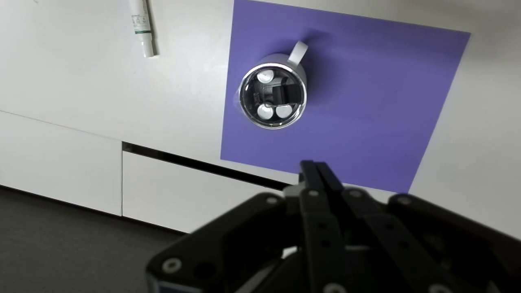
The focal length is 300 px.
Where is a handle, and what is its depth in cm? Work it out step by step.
Position in the image: (301, 47)
Opposite edges: (292, 64), (303, 43)
Apparent span = sqrt((303 - 292)**2 + (64 - 43)**2) = 24 px
Real span ~ 2.8 cm
Distance = focal length * real span / apparent span = 300 * 2.8 / 24 = 35.0 cm
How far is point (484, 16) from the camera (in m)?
0.39
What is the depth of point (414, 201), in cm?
12.0
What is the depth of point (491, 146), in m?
0.46
